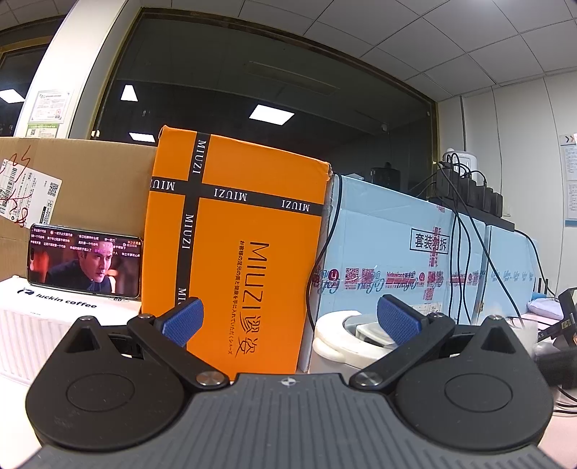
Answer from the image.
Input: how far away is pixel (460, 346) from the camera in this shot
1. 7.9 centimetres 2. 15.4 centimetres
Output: 1
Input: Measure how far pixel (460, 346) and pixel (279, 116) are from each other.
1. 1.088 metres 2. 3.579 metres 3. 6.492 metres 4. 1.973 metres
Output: 2
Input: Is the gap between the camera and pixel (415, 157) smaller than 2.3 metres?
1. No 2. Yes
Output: 1
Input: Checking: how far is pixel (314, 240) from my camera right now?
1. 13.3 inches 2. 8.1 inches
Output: 1
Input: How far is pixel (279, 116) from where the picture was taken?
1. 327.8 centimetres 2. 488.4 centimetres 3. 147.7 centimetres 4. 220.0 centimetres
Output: 1
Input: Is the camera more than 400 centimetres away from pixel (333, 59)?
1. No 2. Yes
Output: 1
